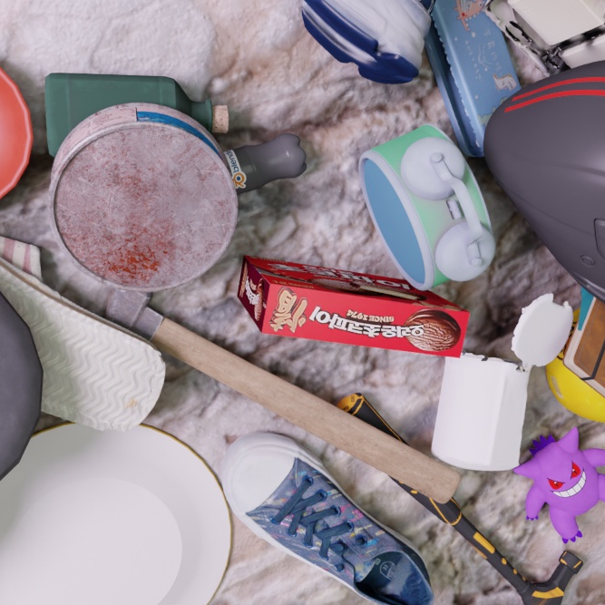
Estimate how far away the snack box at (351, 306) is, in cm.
66.1
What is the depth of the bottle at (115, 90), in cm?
62.7
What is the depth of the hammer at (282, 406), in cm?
69.6
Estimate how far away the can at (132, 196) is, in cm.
60.0
